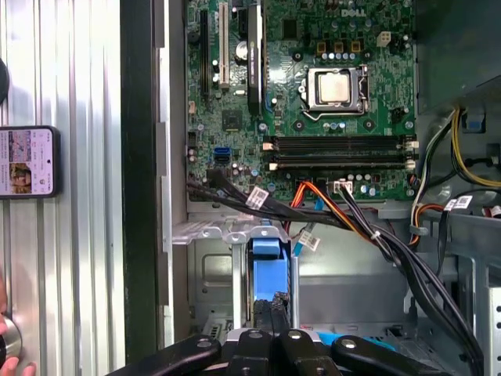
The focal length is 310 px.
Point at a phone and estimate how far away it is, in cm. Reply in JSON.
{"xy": [30, 149], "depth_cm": 33.9}
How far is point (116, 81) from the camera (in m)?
0.349
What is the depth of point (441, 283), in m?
0.250
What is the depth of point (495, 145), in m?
0.340
